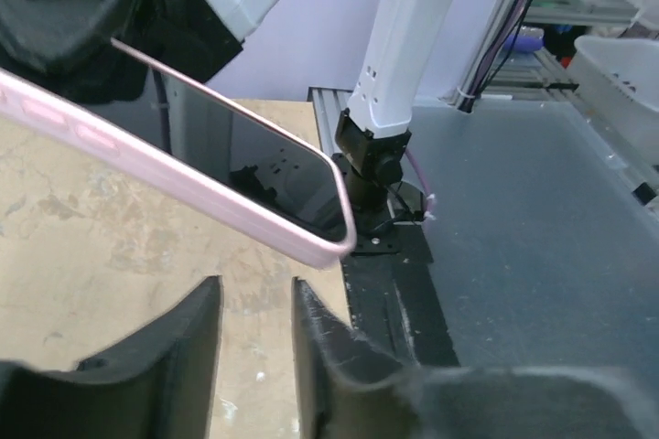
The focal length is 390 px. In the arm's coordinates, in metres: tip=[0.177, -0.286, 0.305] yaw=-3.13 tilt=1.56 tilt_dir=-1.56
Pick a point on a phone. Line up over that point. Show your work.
Phone: at (148, 121)
Where the gripper would land: (255, 287)
Error right in the picture ≈ -0.033 m
Error up in the picture ≈ 0.024 m
Picture right, in the arm's axes = (cos(yaw), sin(yaw)) = (cos(-3.13), sin(-3.13)) = (-1.000, -0.012)
Picture up, in the arm's axes = (-sin(yaw), cos(yaw)) = (0.012, -1.000)
Move = error right × picture right + error up × picture up = -0.033 × (-1.000, -0.012) + 0.024 × (0.012, -1.000) = (0.033, -0.024) m
Target = tip + move = (0.177, -0.286) + (0.033, -0.024) = (0.210, -0.310) m
Distance to move = √(0.033² + (-0.024)²) = 0.041 m
Lined up to begin with (within 0.02 m)? 0.041 ≥ 0.02, so no
